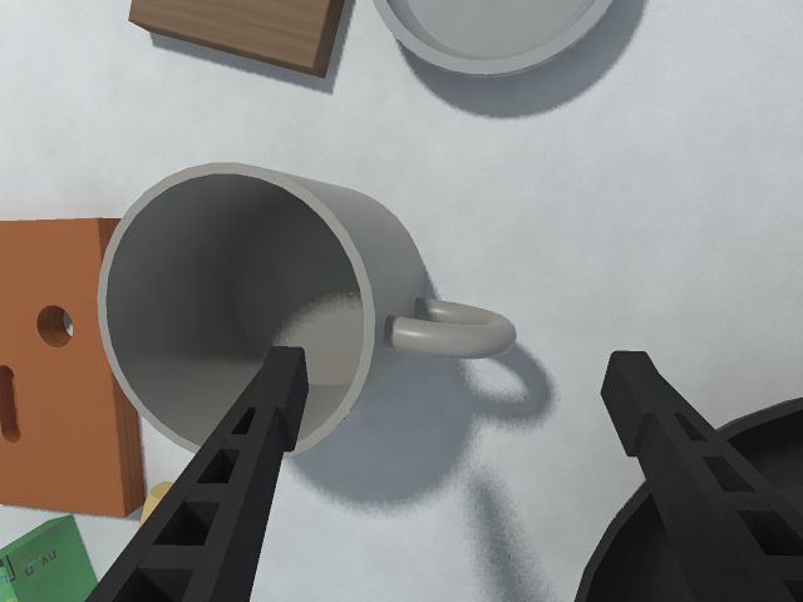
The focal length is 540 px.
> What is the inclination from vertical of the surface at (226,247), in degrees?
0
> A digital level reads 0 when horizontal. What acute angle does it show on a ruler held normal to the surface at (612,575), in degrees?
36
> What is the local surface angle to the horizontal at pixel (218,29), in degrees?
0
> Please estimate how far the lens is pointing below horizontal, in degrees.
75
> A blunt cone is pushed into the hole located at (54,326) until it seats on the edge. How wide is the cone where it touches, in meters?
0.02
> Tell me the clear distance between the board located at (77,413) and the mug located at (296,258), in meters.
0.05
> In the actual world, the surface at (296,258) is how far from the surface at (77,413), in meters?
0.13
